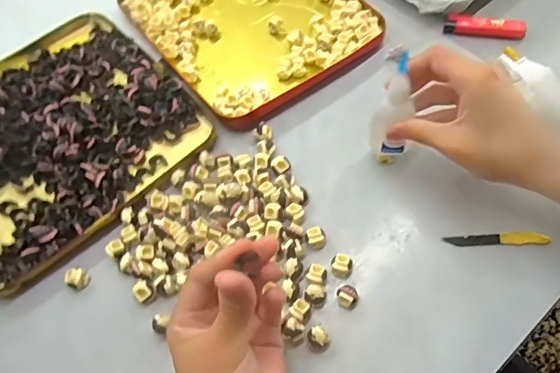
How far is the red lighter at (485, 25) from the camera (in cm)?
43.8
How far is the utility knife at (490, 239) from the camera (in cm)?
34.9
